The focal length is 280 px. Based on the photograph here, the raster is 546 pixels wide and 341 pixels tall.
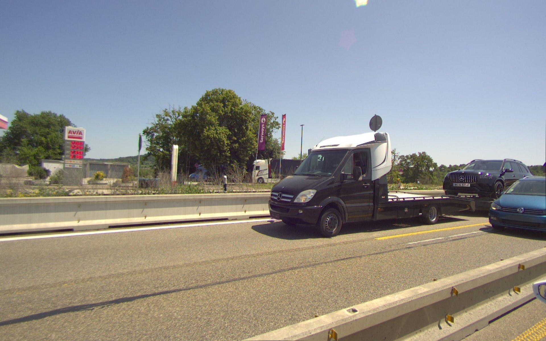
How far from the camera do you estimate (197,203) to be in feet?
27.8

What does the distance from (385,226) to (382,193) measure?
41.5 inches

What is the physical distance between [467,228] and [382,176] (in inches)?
122

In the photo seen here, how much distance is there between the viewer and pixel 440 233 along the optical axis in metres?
7.46

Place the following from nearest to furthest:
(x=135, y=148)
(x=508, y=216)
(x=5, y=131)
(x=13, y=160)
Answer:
(x=508, y=216), (x=135, y=148), (x=13, y=160), (x=5, y=131)

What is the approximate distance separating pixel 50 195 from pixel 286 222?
19.8 ft

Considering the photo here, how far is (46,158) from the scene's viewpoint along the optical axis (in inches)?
1702

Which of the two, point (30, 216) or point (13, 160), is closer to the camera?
point (30, 216)

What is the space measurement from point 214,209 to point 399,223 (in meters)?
5.75

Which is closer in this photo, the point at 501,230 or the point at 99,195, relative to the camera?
the point at 99,195

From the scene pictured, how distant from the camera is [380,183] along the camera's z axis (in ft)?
25.6

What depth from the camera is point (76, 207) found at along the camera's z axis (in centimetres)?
692

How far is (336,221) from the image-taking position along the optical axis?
706 centimetres

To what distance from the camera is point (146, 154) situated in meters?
51.4

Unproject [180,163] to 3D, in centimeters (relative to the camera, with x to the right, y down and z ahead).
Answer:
(-1652, -155, 4890)

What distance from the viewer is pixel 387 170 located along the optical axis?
7816 millimetres

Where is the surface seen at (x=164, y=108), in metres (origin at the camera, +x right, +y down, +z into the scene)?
(-19.04, -10.52, 48.10)

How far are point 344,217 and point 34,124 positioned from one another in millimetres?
61874

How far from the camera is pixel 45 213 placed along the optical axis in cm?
660

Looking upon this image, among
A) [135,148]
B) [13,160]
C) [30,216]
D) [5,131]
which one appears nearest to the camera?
[30,216]

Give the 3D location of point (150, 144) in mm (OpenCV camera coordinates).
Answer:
(-21975, -4769, 49562)

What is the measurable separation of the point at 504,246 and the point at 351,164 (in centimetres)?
369

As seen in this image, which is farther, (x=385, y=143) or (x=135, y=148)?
(x=135, y=148)
